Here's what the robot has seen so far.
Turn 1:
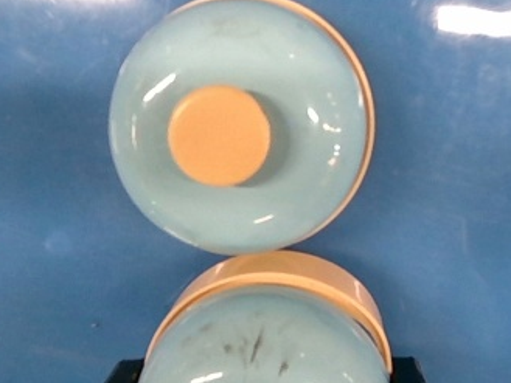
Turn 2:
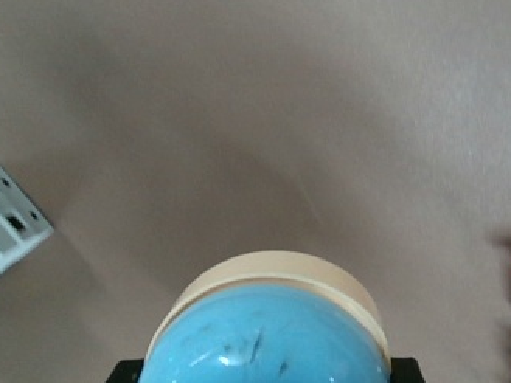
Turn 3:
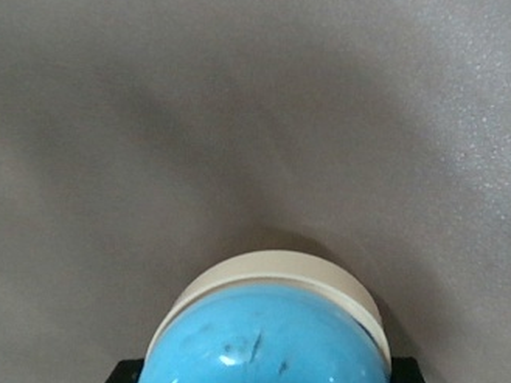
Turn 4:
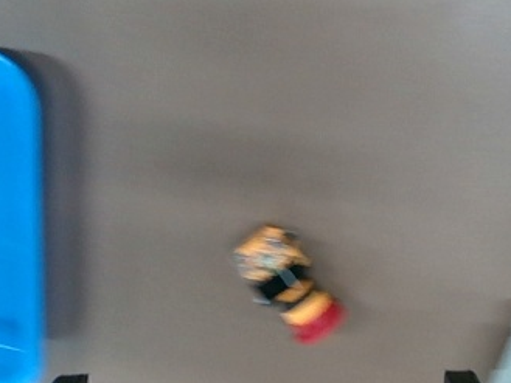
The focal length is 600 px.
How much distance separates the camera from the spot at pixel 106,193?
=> 43.4 centimetres
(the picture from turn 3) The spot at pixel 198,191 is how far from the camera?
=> 16.2 centimetres
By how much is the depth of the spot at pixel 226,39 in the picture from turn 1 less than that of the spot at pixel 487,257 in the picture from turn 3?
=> 2.9 centimetres
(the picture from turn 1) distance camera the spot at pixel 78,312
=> 17.7 centimetres
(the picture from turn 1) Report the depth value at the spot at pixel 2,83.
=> 16.7 centimetres
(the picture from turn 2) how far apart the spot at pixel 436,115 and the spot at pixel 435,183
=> 2.7 centimetres
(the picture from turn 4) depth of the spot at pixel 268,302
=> 39.8 centimetres
